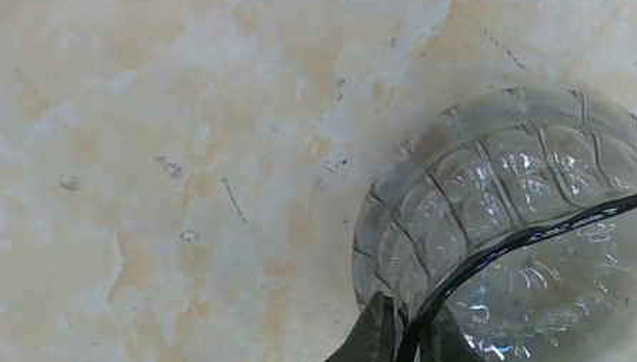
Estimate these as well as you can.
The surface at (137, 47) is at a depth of 22 centimeters.
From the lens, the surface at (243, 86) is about 22 centimeters away.
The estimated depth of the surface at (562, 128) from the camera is 19 centimeters.
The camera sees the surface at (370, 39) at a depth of 21 centimeters.
